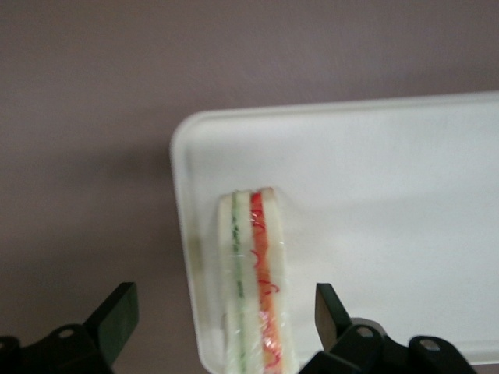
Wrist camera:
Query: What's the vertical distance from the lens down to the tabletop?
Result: About 262 millimetres.
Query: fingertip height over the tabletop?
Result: About 117 millimetres.
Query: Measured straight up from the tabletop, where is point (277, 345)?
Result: About 91 millimetres.
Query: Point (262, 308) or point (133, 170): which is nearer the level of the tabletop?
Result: Point (133, 170).
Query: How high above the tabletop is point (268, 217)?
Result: About 25 millimetres.
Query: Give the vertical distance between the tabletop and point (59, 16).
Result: About 0 millimetres.
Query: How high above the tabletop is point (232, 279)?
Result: About 65 millimetres.
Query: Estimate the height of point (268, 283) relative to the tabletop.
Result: About 69 millimetres.
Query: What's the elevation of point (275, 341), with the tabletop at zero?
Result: About 90 millimetres.
